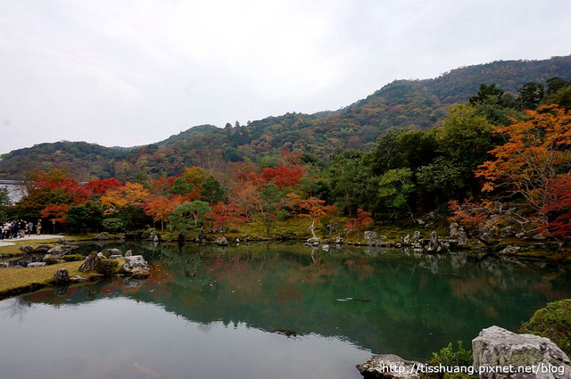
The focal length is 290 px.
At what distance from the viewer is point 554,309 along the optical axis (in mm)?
5023

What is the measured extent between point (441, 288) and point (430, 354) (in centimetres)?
633

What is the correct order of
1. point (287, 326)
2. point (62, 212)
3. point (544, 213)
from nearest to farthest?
point (287, 326), point (544, 213), point (62, 212)

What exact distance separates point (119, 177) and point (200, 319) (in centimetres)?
5578

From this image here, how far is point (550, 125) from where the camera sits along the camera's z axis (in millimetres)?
16141

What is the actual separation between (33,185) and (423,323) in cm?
3886

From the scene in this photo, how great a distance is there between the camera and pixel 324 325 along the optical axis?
8.54 metres

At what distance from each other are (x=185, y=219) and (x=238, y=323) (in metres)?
20.2

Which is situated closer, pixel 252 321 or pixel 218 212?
pixel 252 321

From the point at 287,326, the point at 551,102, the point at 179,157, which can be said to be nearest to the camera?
the point at 287,326

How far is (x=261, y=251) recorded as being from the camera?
22938 mm

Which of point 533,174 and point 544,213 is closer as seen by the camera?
point 544,213

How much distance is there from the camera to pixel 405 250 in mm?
21953

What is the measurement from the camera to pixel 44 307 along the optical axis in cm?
992

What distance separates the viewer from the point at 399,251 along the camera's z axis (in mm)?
21297

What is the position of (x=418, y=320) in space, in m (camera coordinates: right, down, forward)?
(3.95, 3.89, 8.71)

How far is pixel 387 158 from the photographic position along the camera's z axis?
2823 centimetres

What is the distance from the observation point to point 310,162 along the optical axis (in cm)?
4975

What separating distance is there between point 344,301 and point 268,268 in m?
7.11

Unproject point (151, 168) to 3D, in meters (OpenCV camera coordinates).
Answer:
(-30.16, -4.61, 66.00)

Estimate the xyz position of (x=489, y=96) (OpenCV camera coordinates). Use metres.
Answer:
(19.88, -9.05, 28.66)

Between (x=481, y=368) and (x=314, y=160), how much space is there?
156 ft

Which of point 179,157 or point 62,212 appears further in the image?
point 179,157
